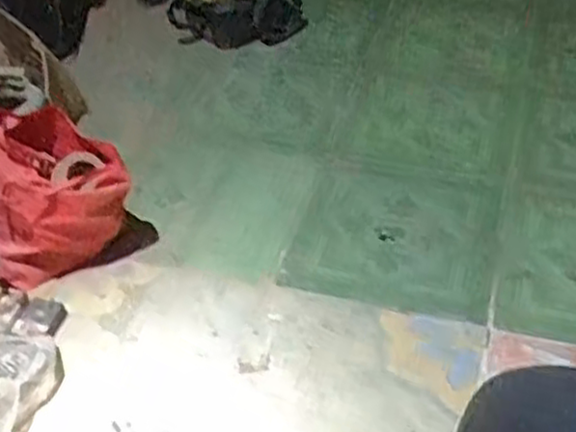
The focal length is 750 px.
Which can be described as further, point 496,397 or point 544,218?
point 544,218

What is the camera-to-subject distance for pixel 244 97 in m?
1.844

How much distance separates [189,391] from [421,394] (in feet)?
1.219

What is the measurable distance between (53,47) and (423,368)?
121.8 centimetres

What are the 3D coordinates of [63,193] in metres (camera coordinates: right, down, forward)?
(-0.388, -0.039, 1.289)

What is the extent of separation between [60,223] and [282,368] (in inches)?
18.50

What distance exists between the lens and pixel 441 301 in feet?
4.446

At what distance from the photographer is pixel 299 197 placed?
1.547 m

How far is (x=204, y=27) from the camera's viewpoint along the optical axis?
6.796 ft

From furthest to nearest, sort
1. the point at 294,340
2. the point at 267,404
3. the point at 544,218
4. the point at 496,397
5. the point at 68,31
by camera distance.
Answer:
the point at 68,31
the point at 544,218
the point at 294,340
the point at 267,404
the point at 496,397

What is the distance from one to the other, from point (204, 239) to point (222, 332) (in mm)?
233

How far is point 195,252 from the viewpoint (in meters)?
1.454

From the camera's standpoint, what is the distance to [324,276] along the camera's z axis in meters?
1.385

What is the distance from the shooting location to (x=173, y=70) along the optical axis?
1.896 meters

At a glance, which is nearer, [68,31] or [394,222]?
[394,222]

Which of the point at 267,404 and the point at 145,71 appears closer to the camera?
the point at 267,404

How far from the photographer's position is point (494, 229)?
4.578ft

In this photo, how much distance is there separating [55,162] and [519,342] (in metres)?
0.859

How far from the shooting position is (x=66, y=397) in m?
1.216

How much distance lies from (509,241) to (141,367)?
69.9cm

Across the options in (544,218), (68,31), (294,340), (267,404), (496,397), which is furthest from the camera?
(68,31)

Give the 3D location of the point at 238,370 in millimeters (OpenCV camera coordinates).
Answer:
(-81, 256, 1238)

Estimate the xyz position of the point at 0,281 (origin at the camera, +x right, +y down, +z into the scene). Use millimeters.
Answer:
(-533, 121, 1380)
